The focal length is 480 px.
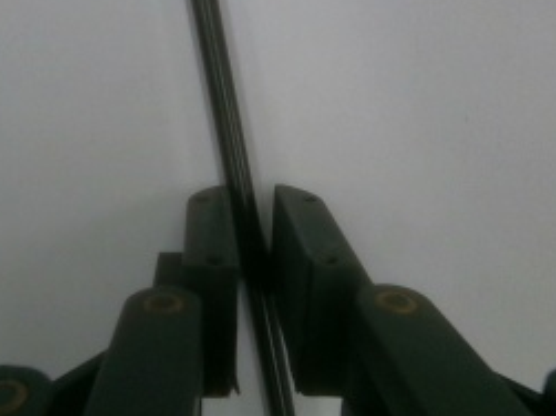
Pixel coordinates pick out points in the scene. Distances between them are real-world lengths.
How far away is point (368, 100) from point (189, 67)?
41 mm

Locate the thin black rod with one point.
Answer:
(224,96)

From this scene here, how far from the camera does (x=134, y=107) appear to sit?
0.334ft

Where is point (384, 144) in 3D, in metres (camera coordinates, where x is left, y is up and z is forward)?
(-0.023, 0.014, 0.113)

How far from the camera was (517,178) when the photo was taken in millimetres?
120

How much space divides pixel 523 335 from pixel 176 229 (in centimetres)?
8.7

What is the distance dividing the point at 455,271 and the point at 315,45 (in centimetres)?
6.1

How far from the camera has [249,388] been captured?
10.9 centimetres

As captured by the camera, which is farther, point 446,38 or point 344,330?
point 446,38

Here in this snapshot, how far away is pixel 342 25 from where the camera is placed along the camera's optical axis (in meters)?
0.108

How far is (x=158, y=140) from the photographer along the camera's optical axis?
0.103 m

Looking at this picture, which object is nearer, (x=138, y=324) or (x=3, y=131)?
(x=138, y=324)

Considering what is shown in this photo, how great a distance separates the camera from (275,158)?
4.28 inches

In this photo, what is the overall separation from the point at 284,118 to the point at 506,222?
5.7 cm

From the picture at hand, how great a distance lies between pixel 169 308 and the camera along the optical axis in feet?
0.212

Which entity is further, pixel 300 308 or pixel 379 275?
pixel 379 275

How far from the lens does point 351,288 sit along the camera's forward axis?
75mm

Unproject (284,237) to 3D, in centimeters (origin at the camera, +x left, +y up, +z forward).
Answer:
(-0.1, -0.5, 8.8)
